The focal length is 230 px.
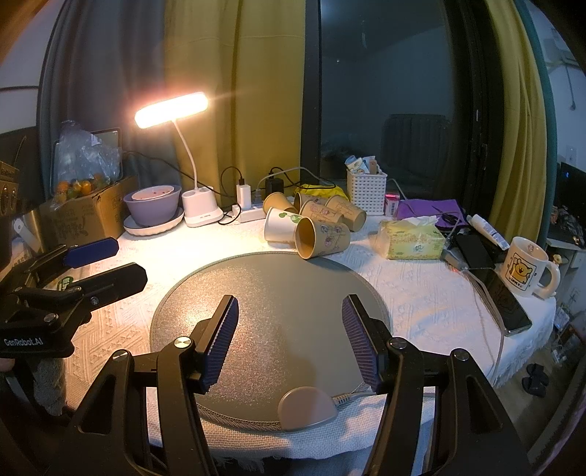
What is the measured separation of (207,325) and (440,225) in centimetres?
55.5

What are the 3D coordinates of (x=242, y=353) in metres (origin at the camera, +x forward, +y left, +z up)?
(0.221, 0.053, -0.124)

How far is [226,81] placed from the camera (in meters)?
0.462

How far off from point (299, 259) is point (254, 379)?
0.778 ft

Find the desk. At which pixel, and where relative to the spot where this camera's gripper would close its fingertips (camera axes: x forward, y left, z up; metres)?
[421, 293], offset (0.171, -0.202, -0.046)

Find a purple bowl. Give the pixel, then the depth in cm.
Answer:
(152, 209), 46.9 cm

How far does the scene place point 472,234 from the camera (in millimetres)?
406

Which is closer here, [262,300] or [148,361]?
[148,361]

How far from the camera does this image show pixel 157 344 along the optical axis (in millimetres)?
218

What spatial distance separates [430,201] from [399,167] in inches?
10.97

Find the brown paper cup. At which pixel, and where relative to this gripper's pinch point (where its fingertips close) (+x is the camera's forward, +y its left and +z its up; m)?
(322, 238), offset (0.241, -0.052, 0.039)

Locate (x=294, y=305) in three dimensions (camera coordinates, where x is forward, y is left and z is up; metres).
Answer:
(0.293, -0.006, -0.088)

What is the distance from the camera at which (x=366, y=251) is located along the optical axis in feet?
1.389

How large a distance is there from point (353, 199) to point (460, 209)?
0.323 m

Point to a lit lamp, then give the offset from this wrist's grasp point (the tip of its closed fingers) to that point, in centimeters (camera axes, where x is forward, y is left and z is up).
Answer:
[172, 110], offset (22.6, 23.9, 29.9)

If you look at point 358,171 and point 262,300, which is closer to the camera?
point 262,300

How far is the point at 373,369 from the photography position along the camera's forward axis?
68 millimetres

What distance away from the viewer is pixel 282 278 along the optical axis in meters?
0.351

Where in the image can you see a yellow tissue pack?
[412,242]

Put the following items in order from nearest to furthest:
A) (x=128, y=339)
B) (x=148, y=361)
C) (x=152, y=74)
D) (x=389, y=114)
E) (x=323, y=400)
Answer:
(x=148, y=361)
(x=323, y=400)
(x=128, y=339)
(x=152, y=74)
(x=389, y=114)

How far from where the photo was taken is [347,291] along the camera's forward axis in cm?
31.5

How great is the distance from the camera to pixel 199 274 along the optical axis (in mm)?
357

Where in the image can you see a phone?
(507, 308)
